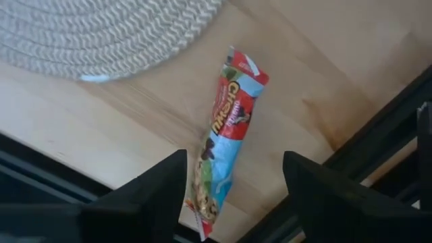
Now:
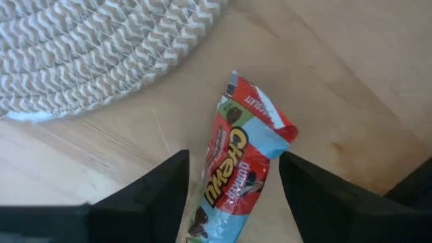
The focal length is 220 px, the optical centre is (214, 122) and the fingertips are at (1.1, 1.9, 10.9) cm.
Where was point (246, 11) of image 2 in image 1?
[238, 5]
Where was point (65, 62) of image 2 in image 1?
[120, 40]
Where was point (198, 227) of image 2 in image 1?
[207, 152]
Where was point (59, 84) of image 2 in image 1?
[116, 56]
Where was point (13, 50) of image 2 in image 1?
[89, 33]
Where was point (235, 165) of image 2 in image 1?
[231, 104]
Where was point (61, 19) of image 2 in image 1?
[120, 12]
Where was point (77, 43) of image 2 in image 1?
[129, 27]
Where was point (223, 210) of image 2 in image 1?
[224, 136]
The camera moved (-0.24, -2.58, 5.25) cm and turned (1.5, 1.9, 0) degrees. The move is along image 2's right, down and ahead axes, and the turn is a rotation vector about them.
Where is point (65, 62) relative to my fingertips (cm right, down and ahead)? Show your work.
Same point in image 1: (120, 40)
Lens distortion: small
Corrected for the turn = (120, 40) rotated by (-1.5, -1.9, 0) degrees = (112, 45)
Disparity in x = 112 - 65 = 47 px
Pixels from centre = 112 - 214 = -102 px
Depth = (focal length × move right - pixels from centre × move ahead) / disparity = (220 × (-0.24) - (-102) × 5.25) / 47 = (-52.8 - (-535.5)) / 47 = 482.7 / 47 = 10.3 cm
Right of the camera = (x - centre x) × depth / focal length = (65 - 214) × 10.3 / 220 = -7.0 cm
Down from the camera = (y - centre y) × depth / focal length = (62 - 122) × 10.3 / 220 = -2.8 cm
Offset = (right, down, depth) - fingertips = (-7.0, -2.8, 10.3) - (1.1, 1.9, 10.9) = (-8.1, -4.7, -0.6) cm
Between the fingers? no
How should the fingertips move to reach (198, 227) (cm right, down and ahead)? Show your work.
Same point in image 1: (207, 152)
Lens distortion: small
Corrected for the turn = (207, 152) rotated by (-1.5, -1.9, 0) degrees = (200, 158)
Disparity in y = 158 - 227 = -69 px
Pixels from centre = 158 - 122 = 36 px
Depth = (focal length × move down - pixels from centre × move ahead) / disparity = (220 × (-2.58) - 36 × 5.25) / (-69) = (-567.6 - 189) / (-69) = -756.6 / (-69) = 11.0 cm
Right of the camera = (x - centre x) × depth / focal length = (198 - 214) × 11.0 / 220 = -0.8 cm
Down from the camera = (y - centre y) × depth / focal length = (227 - 122) × 11.0 / 220 = 5.2 cm
Offset = (right, down, depth) - fingertips = (-0.8, 5.2, 11.0) - (1.1, 1.9, 10.9) = (-1.9, 3.3, 0.1) cm
Between the fingers? no
